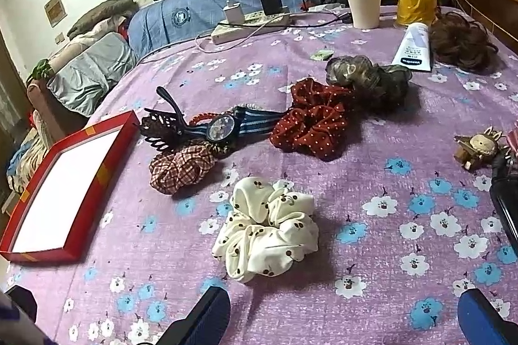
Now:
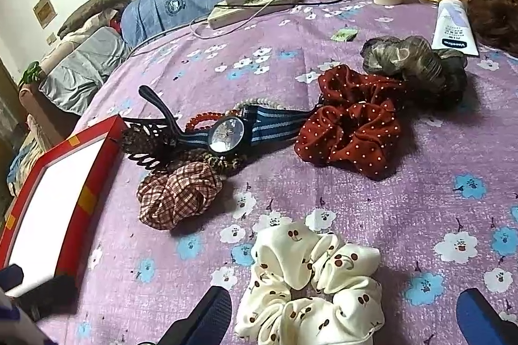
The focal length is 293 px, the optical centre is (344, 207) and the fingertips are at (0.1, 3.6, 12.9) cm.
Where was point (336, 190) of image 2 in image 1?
[296, 168]
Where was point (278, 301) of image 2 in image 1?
[244, 229]
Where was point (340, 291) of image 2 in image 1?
[284, 220]
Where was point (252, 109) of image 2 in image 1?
[241, 110]
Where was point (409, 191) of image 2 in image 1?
[349, 168]
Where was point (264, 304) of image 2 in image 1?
[234, 231]
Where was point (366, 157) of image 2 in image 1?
[319, 143]
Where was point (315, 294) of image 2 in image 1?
[268, 225]
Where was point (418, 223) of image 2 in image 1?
[353, 189]
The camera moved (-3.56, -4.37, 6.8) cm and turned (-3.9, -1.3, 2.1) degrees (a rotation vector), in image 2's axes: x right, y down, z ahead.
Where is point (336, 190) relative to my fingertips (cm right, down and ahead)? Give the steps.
Match in image 1: (296, 168)
Lens distortion: small
Corrected for the turn = (296, 168) rotated by (3.9, 1.3, -2.1) degrees = (301, 149)
Shift in y = 149 - 190 = -41 px
Pixels from centre = 149 - 207 = -58 px
Depth = (focal length * move down - pixels from centre * move ahead) / shift = (293 * (-4.37) - (-58) * 6.8) / (-41) = (-1280.41 - (-394.4)) / (-41) = -886.01 / (-41) = 21.6 cm
Right of the camera = (x - centre x) * depth / focal length = (336 - 344) * 21.6 / 293 = -0.6 cm
Down from the camera = (y - centre y) * depth / focal length = (190 - 207) * 21.6 / 293 = -1.3 cm
Offset = (right, down, depth) - fingertips = (-0.6, -1.3, 21.6) - (0.1, 3.6, 12.9) = (-0.7, -4.9, 8.7) cm
Would the fingertips close on that exact spot? no
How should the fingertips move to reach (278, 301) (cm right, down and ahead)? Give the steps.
Match in image 1: (244, 229)
Lens distortion: small
Corrected for the turn = (244, 229) rotated by (3.9, 1.3, -2.1) degrees = (252, 212)
Shift in y = 212 - 301 = -89 px
Pixels from centre = 212 - 207 = 5 px
Depth = (focal length * move down - pixels from centre * move ahead) / shift = (293 * (-4.37) - 5 * 6.8) / (-89) = (-1280.41 - 34) / (-89) = -1314.41 / (-89) = 14.8 cm
Right of the camera: about -3.5 cm
Down from the camera: about 5.0 cm
Offset = (right, down, depth) - fingertips = (-3.5, 5.0, 14.8) - (0.1, 3.6, 12.9) = (-3.6, 1.4, 1.9) cm
Would the fingertips close on that exact spot? maybe
